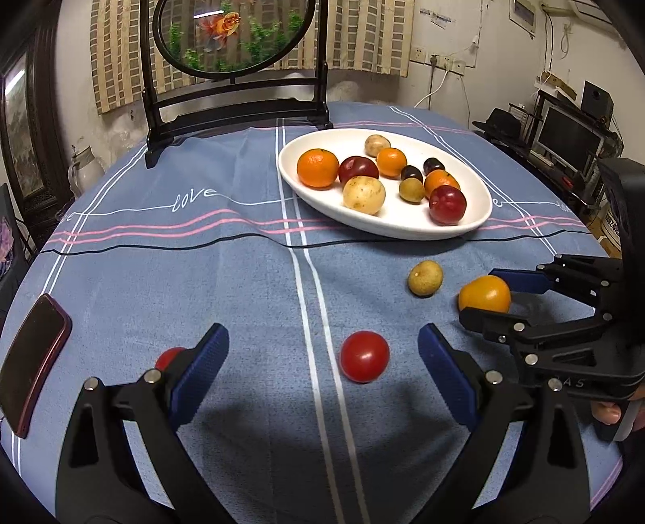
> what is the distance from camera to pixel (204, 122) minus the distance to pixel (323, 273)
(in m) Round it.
0.21 m
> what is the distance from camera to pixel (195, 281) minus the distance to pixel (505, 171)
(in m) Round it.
-0.18 m
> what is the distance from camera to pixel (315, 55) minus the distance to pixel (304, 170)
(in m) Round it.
0.51 m
